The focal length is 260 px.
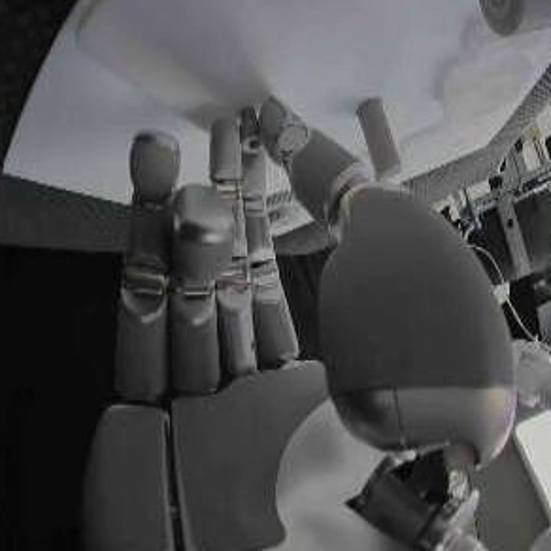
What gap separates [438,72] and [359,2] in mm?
98

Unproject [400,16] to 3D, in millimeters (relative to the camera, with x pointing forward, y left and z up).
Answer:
(76, -54, 90)

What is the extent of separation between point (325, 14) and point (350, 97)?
0.194 feet

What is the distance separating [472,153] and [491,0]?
358 millimetres

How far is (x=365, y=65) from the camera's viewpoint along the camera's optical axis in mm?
102

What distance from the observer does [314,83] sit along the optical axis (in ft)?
0.354

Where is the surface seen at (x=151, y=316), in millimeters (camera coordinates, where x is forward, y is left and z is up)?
(79, 40, -12)

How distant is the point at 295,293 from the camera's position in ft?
4.785

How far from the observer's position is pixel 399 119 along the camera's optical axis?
172 mm

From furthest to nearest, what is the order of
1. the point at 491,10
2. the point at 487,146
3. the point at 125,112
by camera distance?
the point at 487,146
the point at 125,112
the point at 491,10

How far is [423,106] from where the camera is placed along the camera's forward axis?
0.159m

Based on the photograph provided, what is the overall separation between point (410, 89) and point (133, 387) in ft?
0.661

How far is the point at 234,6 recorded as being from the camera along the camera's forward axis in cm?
6.2

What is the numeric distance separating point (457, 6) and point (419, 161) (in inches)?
8.65

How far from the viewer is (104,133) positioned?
10.9cm

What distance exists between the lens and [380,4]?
7.0 cm

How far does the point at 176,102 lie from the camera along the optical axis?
0.312 feet

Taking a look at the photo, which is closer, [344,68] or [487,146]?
[344,68]

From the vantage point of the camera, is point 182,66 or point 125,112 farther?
point 125,112

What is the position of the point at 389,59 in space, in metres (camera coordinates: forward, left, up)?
(0.101, -0.059, 0.088)

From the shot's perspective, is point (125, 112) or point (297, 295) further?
point (297, 295)

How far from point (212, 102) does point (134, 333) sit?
84mm

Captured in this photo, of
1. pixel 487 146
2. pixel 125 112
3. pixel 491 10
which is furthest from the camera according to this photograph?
pixel 487 146
